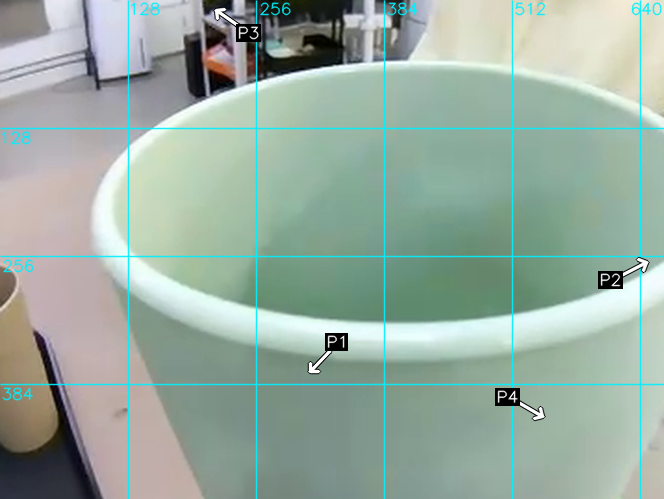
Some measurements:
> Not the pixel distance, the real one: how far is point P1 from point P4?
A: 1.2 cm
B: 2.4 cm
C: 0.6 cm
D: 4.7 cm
B: 2.4 cm
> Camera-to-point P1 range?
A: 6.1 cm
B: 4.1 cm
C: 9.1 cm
A: 6.1 cm
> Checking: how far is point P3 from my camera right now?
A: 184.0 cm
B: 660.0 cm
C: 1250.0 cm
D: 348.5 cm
D: 348.5 cm
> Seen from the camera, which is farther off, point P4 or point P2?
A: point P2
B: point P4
A: point P2
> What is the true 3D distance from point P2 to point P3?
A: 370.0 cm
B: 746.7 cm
A: 370.0 cm
